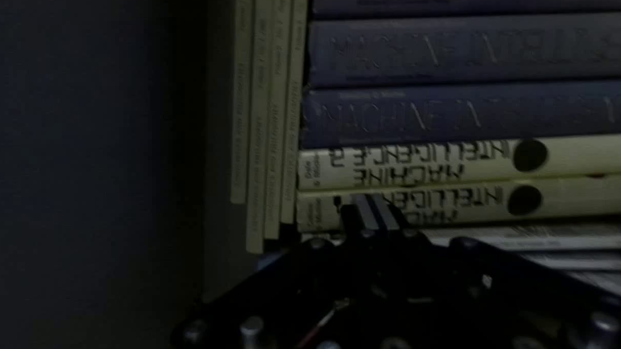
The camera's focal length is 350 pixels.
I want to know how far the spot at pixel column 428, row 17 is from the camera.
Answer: approximately 21.1 centimeters
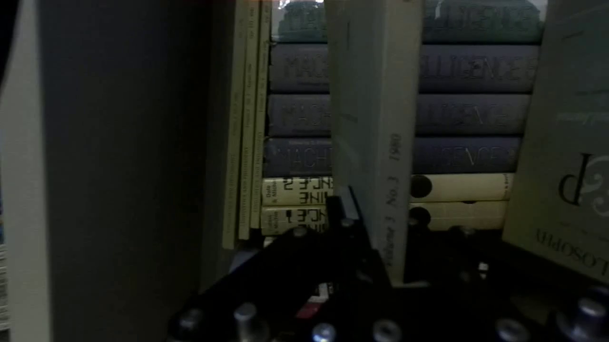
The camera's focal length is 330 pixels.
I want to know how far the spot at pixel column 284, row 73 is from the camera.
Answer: approximately 29.3 centimeters
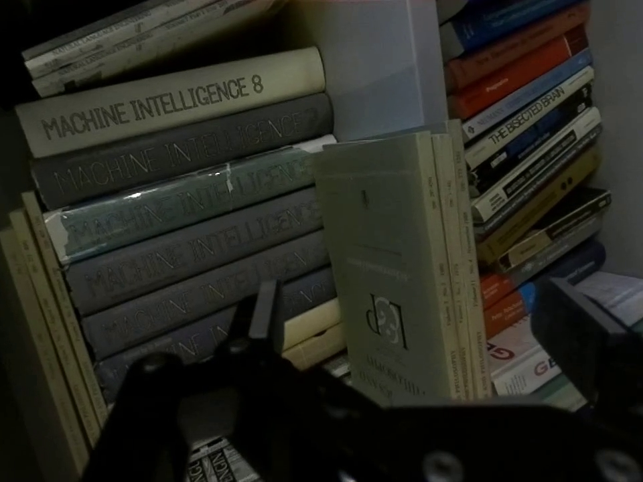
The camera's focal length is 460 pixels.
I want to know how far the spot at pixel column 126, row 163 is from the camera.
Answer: approximately 36.8 centimeters
